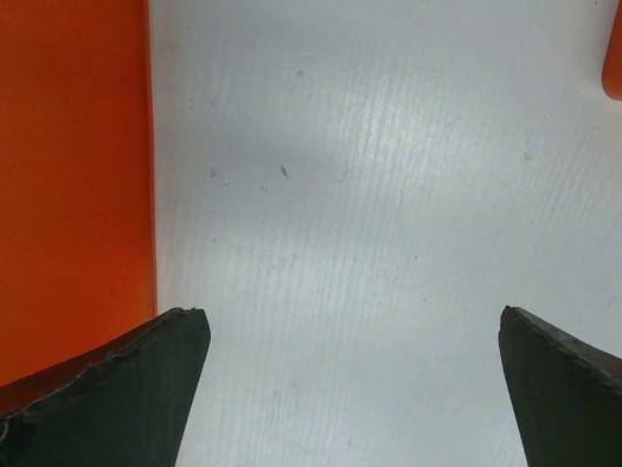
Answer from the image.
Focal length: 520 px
distance camera to pixel (412,445): 326 millimeters
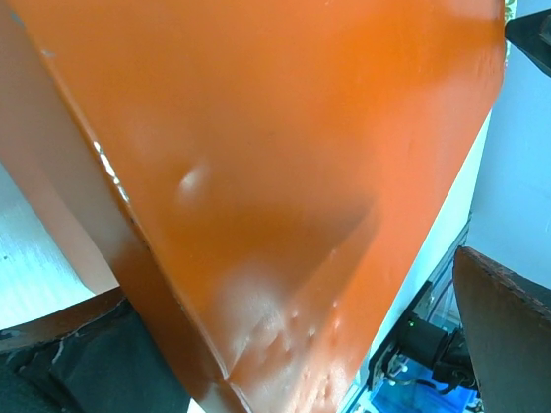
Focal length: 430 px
distance camera to pixel (196,62): 78 millimeters
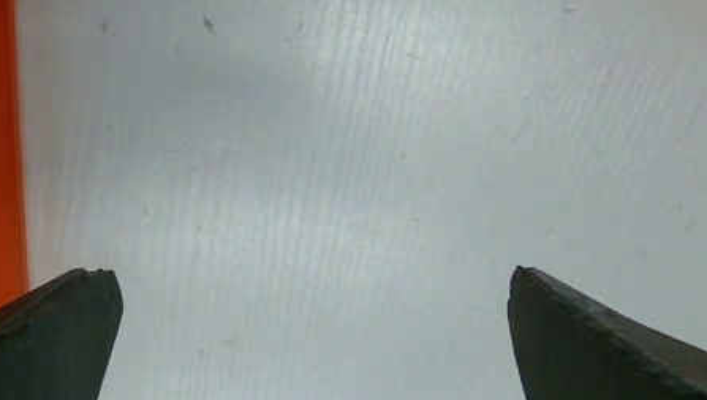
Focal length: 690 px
distance camera to pixel (223,307): 270 millimeters
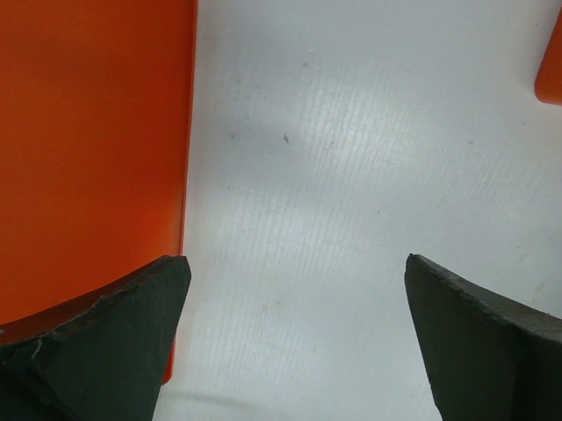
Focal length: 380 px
distance camera to pixel (257,219): 270 millimeters
